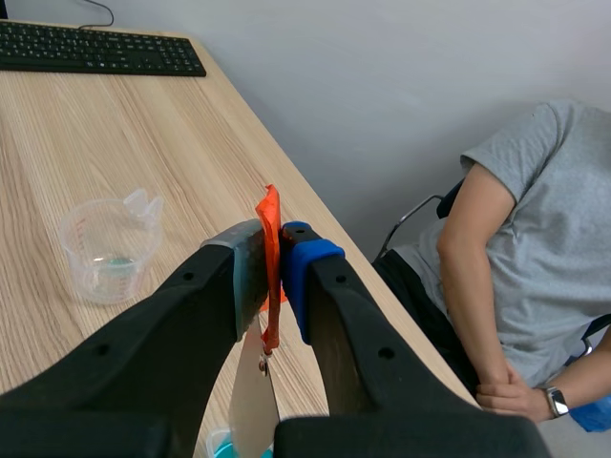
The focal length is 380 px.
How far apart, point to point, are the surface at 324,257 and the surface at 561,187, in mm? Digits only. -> 768
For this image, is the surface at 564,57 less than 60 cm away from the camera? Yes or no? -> No.
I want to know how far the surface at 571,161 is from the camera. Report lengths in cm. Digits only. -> 70.2
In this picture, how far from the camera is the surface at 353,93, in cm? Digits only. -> 88.9
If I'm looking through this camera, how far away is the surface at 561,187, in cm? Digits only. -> 70.0
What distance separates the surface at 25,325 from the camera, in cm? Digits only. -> 37.1
